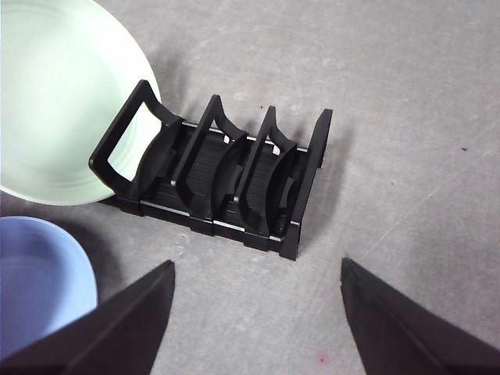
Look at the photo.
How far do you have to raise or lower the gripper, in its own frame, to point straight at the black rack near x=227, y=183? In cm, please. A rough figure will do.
down 5
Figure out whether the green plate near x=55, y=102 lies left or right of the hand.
left
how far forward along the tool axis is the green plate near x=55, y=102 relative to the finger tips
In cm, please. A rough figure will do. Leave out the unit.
24
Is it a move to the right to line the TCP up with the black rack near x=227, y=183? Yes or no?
no
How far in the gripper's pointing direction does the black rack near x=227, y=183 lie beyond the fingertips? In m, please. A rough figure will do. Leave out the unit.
0.23
